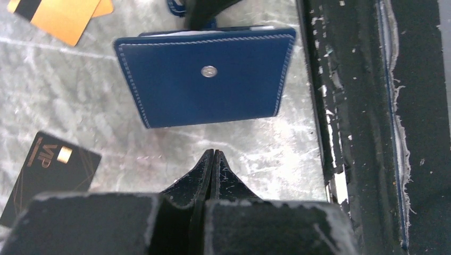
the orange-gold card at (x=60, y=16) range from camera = 6.9 inches
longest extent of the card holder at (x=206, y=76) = 4.1 inches
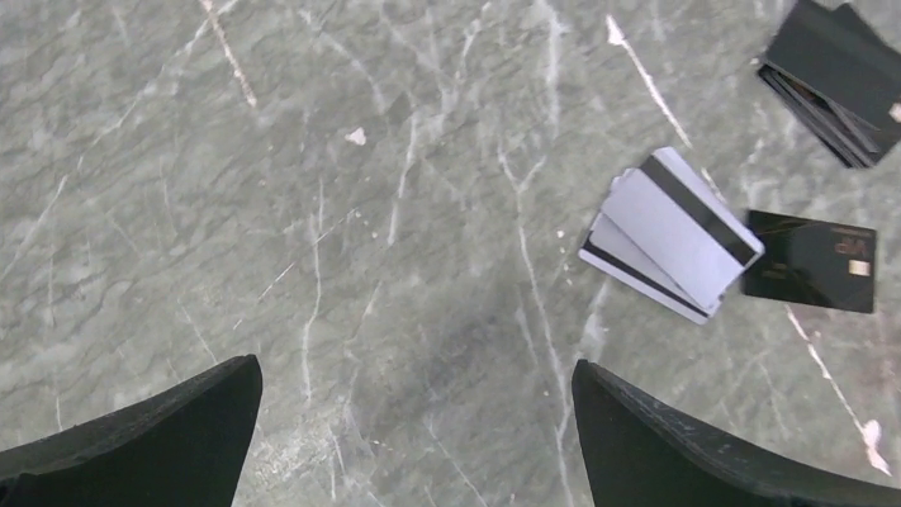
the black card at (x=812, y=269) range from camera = 13.1 inches
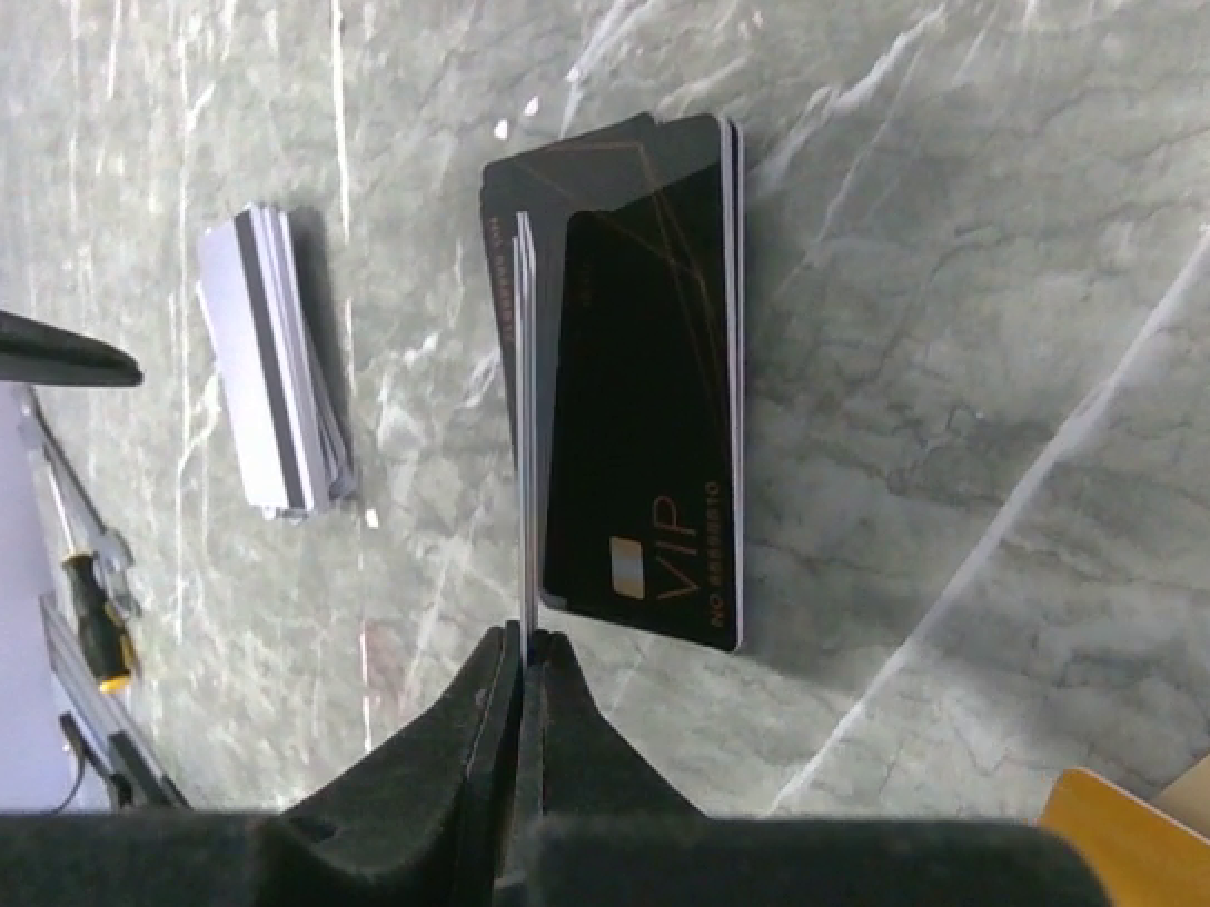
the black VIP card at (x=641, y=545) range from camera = 6.8 inches
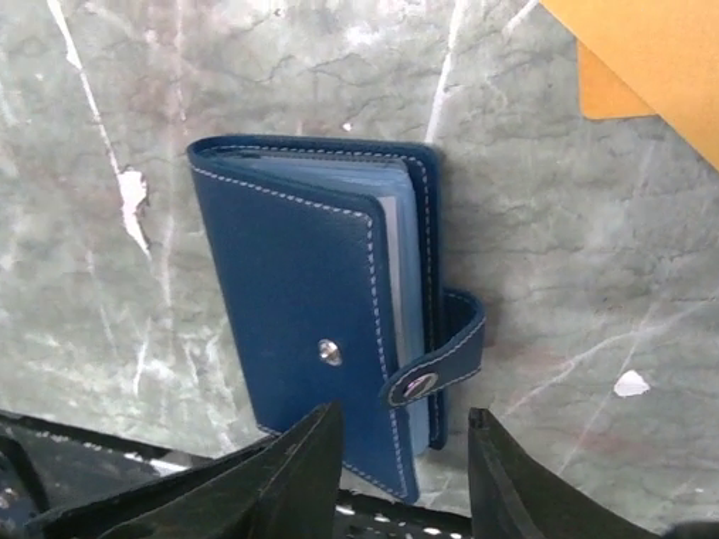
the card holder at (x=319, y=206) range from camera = 6.0 inches
